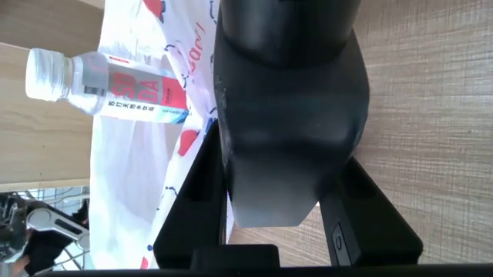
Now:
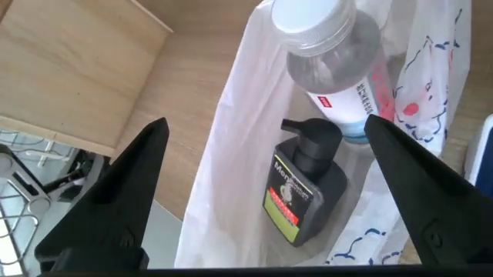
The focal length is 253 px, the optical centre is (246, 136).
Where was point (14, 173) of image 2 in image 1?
[57, 221]
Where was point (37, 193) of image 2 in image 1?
[81, 231]
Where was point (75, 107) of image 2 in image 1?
[45, 157]
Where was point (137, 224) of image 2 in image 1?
on the gripper
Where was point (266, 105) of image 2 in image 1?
hidden
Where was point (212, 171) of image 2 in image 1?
[99, 180]
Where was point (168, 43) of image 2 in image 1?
hidden
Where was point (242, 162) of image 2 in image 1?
[128, 165]
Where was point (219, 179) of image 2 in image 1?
[109, 184]
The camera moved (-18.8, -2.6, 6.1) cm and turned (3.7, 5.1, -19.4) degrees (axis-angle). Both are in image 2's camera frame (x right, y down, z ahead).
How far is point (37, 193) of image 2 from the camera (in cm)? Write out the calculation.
Match in image 1: (81, 231)
Lens distortion: small
With the camera's turn undone = (81, 231) rotated by (-3.7, -5.1, 19.4) degrees = (15, 187)
Parallax in x = 15 − 37 = -22 px
Pixels from centre = 15 − 246 = -231 px
Depth = (focal length × move right − pixels from centre × move ahead) / parallax = (253 × (-18.8) − (-231) × 6.1) / (-22) = (-4756.4 − (-1409.1)) / (-22) = -3347.3 / (-22) = 152.2 cm
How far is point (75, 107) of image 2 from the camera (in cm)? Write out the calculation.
Match in image 1: (45, 157)
Lens distortion: small
With the camera's turn undone = (45, 157) rotated by (-3.7, -5.1, 19.4) degrees = (8, 98)
Parallax in x = 8 − 75 = -67 px
Pixels from centre = 8 − 246 = -238 px
Depth = (focal length × move right − pixels from centre × move ahead) / parallax = (253 × (-18.8) − (-238) × 6.1) / (-67) = (-4756.4 − (-1451.8)) / (-67) = -3304.6 / (-67) = 49.3 cm
